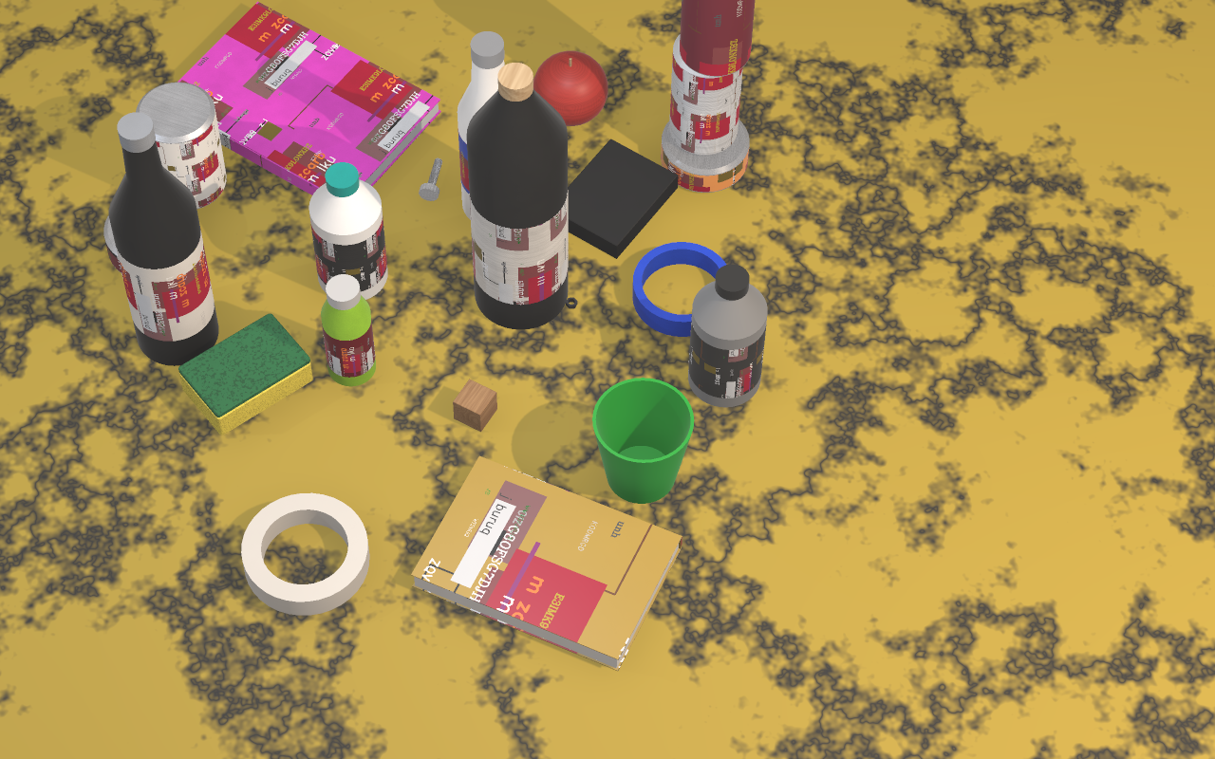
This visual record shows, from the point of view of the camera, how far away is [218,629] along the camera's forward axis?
7.756 ft

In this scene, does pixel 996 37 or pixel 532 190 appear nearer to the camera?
pixel 532 190

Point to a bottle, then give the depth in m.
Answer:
[160, 251], 2.375 m

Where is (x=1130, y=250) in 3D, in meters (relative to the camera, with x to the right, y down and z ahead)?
(0.499, -0.123, 2.604)

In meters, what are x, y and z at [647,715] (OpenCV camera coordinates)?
(0.034, 0.286, 2.322)

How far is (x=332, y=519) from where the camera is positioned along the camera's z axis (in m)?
2.40

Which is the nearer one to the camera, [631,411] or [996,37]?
[631,411]

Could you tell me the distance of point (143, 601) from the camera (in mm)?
2378

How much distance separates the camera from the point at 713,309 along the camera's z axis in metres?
2.40

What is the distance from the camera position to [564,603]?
235.8cm

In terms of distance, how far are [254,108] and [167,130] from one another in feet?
0.50

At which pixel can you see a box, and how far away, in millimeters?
[616,197], 2606 millimeters

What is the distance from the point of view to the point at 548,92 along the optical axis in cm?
263.6

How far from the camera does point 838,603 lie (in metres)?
2.38

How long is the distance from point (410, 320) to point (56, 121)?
16.83 inches

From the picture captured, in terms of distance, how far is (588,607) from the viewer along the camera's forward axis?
2.36 metres

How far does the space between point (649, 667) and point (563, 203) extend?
1.376ft

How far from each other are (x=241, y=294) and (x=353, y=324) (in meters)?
0.18

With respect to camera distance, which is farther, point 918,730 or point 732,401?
point 732,401
